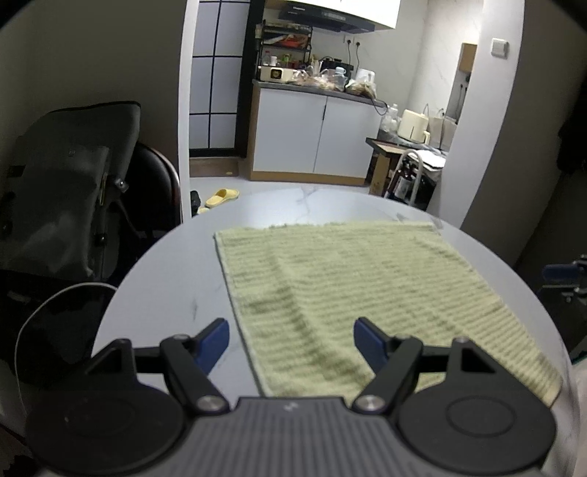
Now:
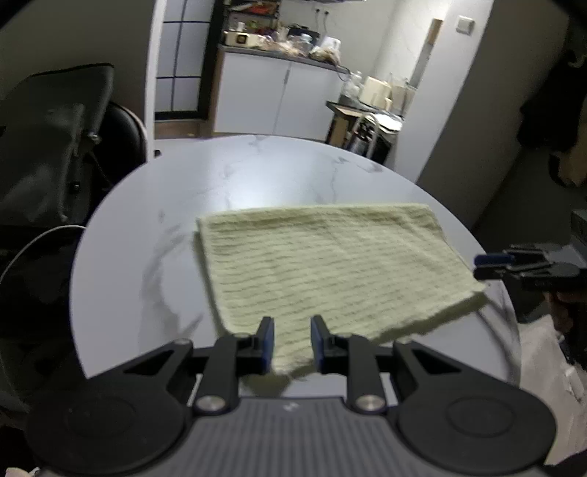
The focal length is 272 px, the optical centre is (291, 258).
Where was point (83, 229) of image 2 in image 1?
[110, 288]
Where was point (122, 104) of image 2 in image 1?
[152, 145]
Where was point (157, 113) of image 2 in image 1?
[192, 150]
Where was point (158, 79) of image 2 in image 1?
[191, 115]
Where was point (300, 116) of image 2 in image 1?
[340, 153]
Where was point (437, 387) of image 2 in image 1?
on the gripper
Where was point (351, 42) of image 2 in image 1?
[384, 72]
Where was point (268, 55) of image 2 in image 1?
[303, 90]
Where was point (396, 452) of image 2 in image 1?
on the gripper
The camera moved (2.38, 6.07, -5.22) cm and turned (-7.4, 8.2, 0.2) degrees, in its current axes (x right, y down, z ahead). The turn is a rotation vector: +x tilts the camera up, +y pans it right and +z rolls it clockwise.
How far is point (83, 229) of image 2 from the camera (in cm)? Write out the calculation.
In image 1: (110, 288)
Lens distortion: too large to triangulate
Depth ≈ 42.9 cm
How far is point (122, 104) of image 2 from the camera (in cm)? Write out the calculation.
In image 1: (152, 145)
Lens distortion: too large to triangulate
Depth ≈ 55.2 cm
